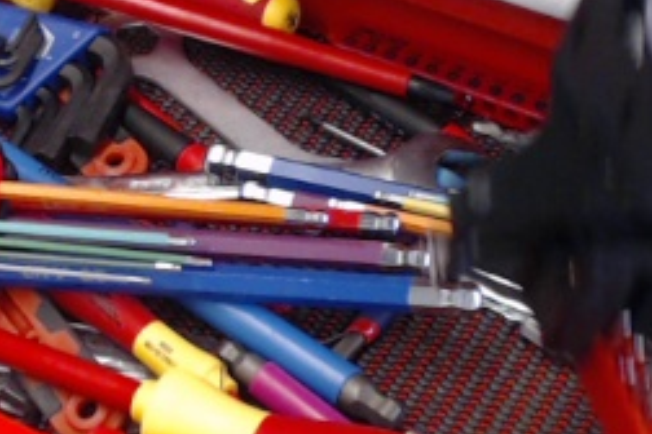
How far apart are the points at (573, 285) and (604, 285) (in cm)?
0.7
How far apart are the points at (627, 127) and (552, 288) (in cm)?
4.6
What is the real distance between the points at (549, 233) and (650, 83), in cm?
4.7
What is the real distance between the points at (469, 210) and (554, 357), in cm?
6.6
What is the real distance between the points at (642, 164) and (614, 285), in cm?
3.5
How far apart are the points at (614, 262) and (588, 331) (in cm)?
3.0
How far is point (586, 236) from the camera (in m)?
0.345
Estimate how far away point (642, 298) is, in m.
0.382
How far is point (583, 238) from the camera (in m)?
0.345
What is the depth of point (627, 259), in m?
0.348
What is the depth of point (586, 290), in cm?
34.7
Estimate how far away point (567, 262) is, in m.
0.348
